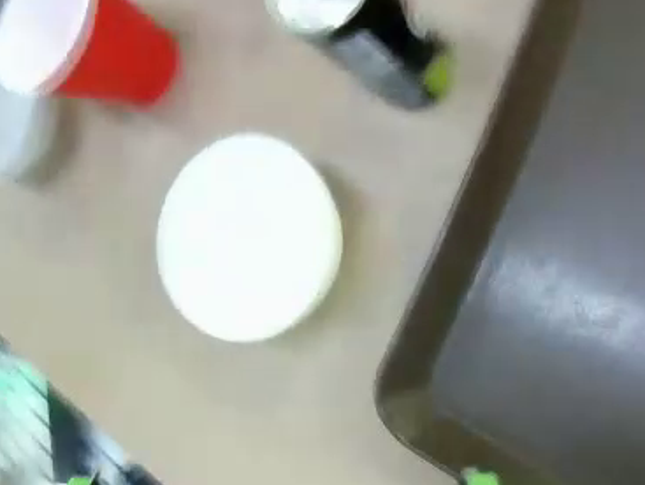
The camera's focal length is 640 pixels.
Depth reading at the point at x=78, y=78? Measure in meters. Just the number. 0.372
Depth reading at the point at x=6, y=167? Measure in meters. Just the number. 0.478
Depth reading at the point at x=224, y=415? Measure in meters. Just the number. 0.401
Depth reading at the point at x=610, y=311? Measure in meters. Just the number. 0.293
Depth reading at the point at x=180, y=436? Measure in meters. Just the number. 0.416
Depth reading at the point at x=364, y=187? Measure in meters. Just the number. 0.370
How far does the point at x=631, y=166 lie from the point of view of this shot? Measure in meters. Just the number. 0.296
